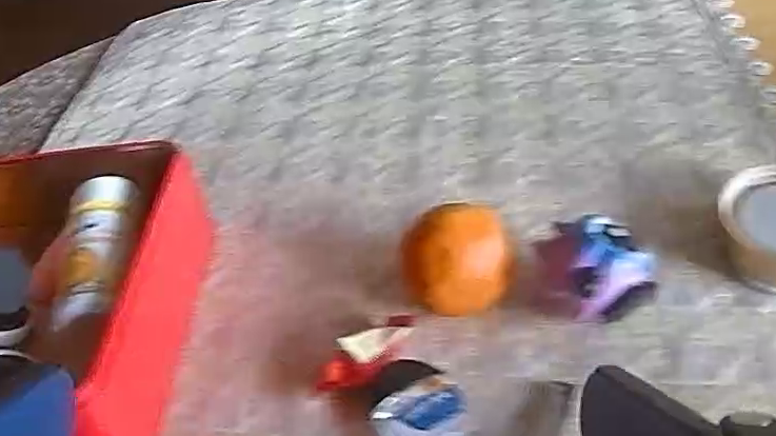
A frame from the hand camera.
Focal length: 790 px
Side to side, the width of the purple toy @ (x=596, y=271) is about 5.0 cm.
